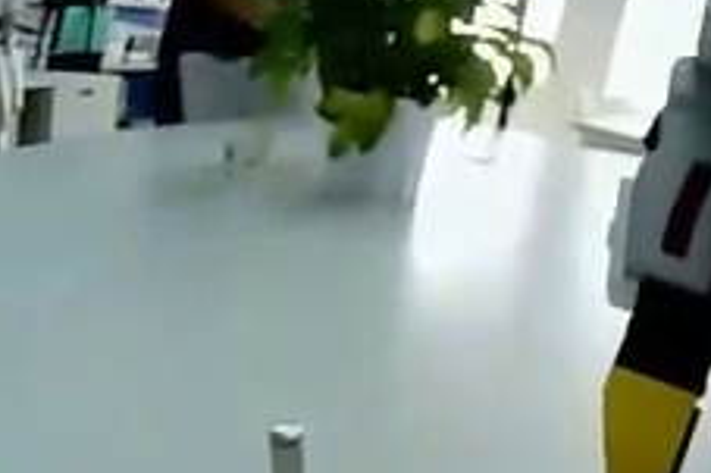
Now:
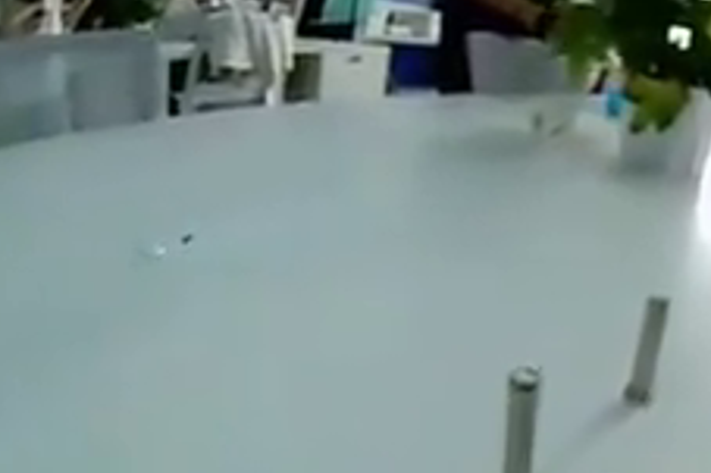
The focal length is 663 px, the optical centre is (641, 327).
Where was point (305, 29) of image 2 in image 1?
[50, 61]
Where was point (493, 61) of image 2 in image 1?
[203, 84]
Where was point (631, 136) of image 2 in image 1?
[331, 161]
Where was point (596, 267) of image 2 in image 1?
[264, 339]
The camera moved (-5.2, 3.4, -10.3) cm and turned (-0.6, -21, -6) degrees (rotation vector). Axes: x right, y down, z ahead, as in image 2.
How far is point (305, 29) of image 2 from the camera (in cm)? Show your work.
In image 1: (50, 61)
Lens distortion: too large to triangulate
Depth by eye ≈ 328.6 cm
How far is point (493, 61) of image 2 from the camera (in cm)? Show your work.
In image 1: (203, 84)
Lens distortion: too large to triangulate
Depth by eye ≈ 142.1 cm
